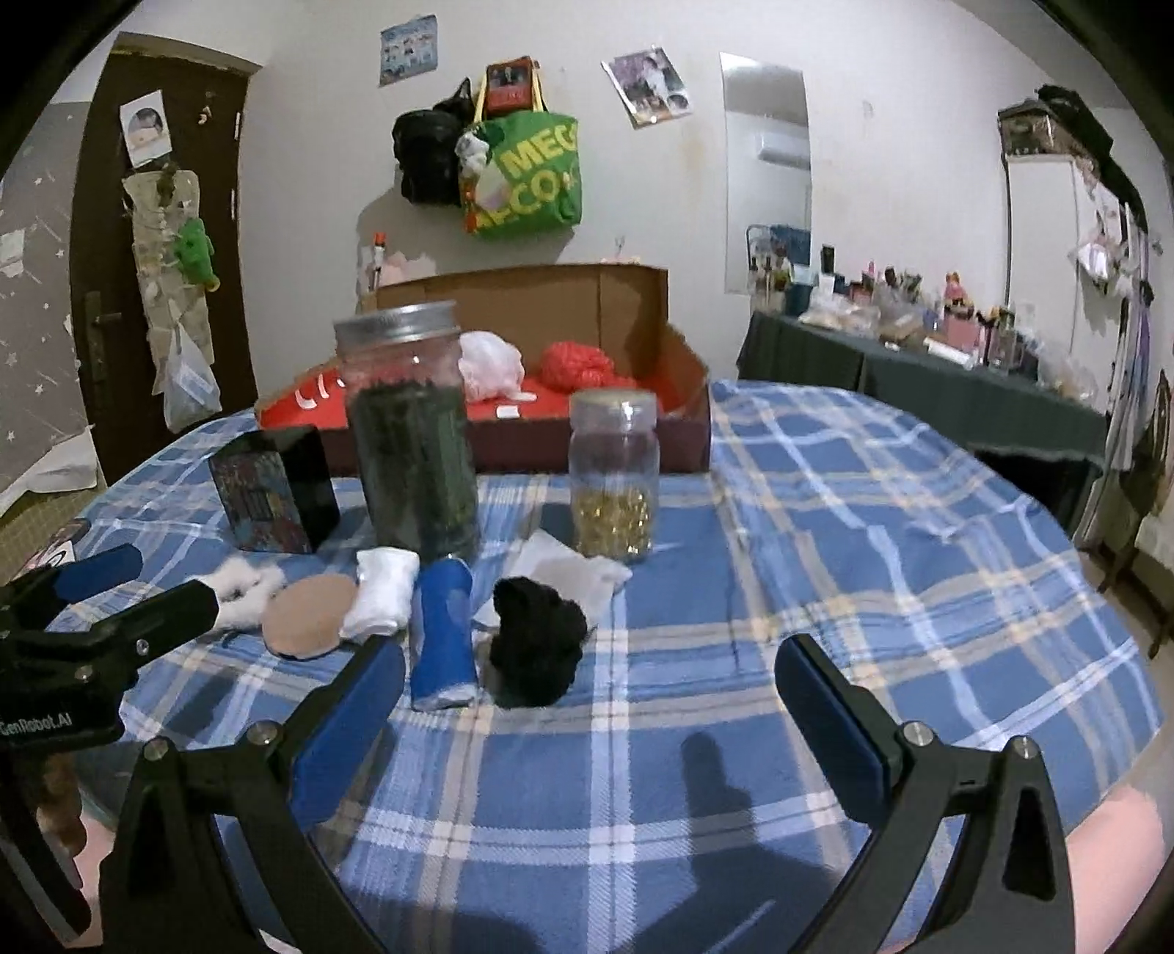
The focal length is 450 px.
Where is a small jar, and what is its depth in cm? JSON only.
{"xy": [613, 459], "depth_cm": 20.0}
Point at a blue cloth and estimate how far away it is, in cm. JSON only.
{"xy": [666, 809], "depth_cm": 11.0}
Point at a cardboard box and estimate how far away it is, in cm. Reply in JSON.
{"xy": [613, 310], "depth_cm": 48.4}
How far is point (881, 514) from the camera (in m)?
0.253
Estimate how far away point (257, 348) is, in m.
1.312
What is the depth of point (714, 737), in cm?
13.2
